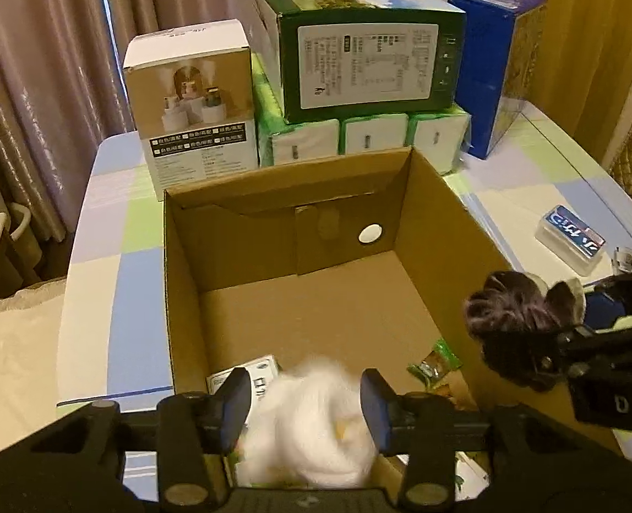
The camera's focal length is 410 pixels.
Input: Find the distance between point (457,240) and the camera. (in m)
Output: about 0.305 meters
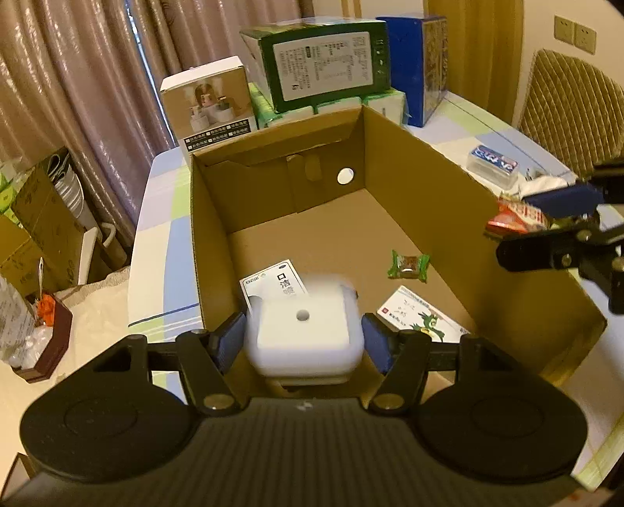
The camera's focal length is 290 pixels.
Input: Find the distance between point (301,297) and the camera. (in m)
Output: about 0.145 meters
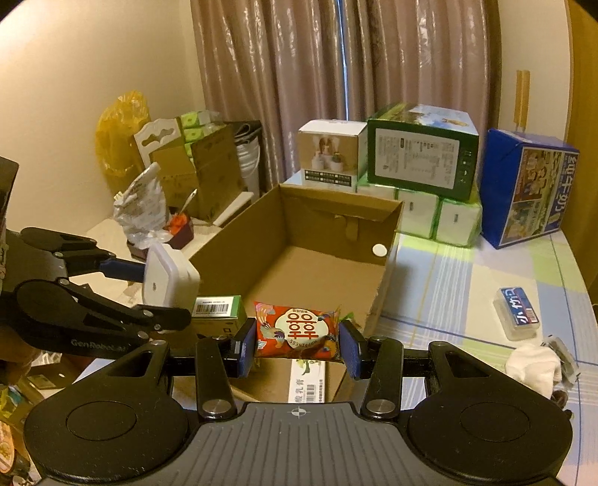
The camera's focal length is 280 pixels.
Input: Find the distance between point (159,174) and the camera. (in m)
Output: about 1.158 meters
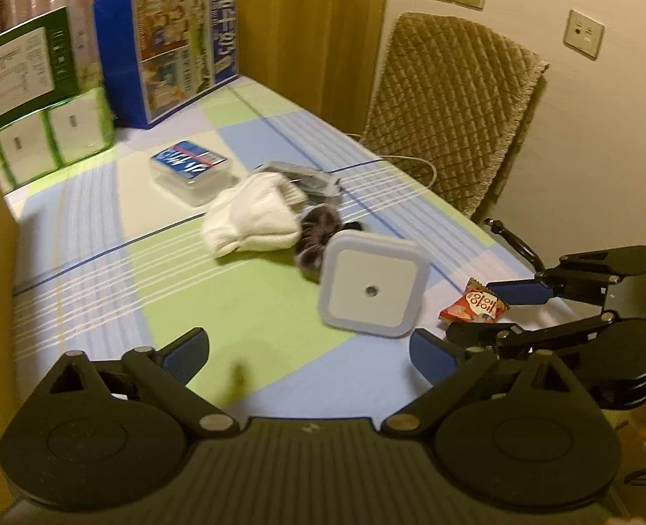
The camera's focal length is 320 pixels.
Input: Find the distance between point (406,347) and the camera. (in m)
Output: about 0.209 meters
